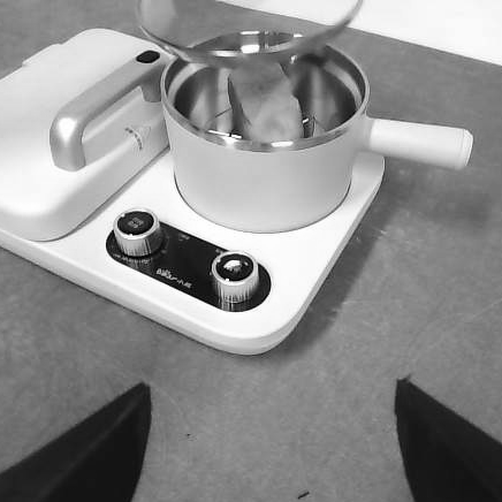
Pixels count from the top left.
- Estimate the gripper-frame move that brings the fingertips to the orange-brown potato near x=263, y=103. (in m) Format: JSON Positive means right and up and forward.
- {"right_m": -0.005, "up_m": 0.051, "forward_m": 0.302}
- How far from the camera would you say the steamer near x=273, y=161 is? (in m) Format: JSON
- {"estimate_m": 0.355}
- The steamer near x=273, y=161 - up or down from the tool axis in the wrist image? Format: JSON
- {"estimate": "up"}
